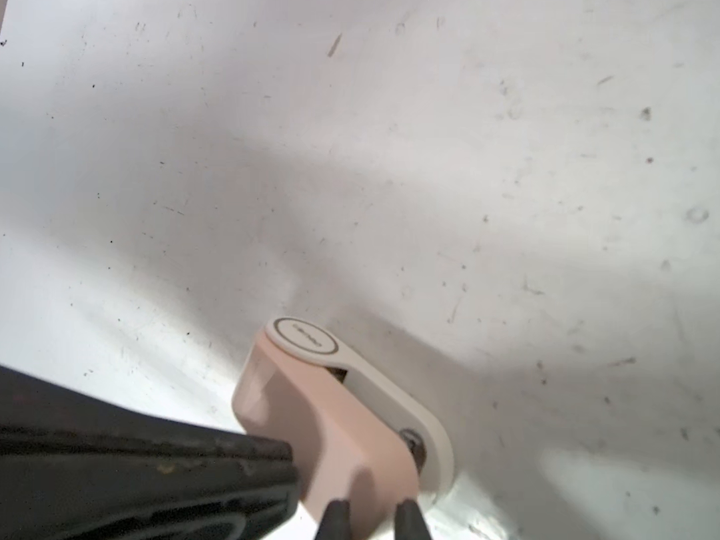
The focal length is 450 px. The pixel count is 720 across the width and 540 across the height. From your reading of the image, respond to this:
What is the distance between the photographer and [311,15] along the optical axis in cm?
17.2

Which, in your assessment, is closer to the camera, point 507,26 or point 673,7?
point 673,7

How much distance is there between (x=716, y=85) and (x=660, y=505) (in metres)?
0.084

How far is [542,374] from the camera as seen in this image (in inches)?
4.28

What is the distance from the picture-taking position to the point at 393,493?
0.098 metres

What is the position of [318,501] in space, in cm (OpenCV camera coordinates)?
(-0.9, 4.9, 10.3)

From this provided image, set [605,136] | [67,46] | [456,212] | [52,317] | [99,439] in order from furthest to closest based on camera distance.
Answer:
[67,46]
[52,317]
[456,212]
[605,136]
[99,439]

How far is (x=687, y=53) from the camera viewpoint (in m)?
0.097

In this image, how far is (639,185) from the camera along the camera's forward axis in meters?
0.100

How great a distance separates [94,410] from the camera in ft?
0.286

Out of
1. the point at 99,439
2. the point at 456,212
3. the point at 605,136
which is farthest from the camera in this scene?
the point at 456,212

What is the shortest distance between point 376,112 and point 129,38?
7.71 inches

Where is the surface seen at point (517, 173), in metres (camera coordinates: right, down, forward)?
(0.041, -0.024, 0.117)

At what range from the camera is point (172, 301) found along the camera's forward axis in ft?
0.681

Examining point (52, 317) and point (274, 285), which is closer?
point (274, 285)

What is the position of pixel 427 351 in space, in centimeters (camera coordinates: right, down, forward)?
(1.9, 2.2, 12.8)

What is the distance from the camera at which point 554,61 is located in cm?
11.4

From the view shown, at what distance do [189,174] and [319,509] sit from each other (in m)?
0.158

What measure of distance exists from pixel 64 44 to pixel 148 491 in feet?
1.157

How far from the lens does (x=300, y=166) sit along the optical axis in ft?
0.546

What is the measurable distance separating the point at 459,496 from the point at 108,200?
23.5 centimetres

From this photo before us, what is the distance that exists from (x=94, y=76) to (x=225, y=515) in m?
0.286

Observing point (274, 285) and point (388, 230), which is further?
point (274, 285)
